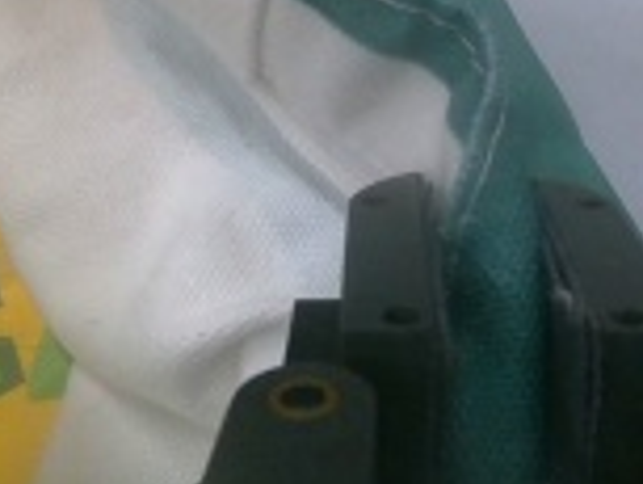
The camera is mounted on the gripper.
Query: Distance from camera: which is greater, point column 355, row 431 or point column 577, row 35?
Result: That's point column 577, row 35.
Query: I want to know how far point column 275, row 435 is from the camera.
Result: About 6.6 cm.
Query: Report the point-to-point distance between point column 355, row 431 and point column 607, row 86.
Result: The distance is about 14.9 cm.
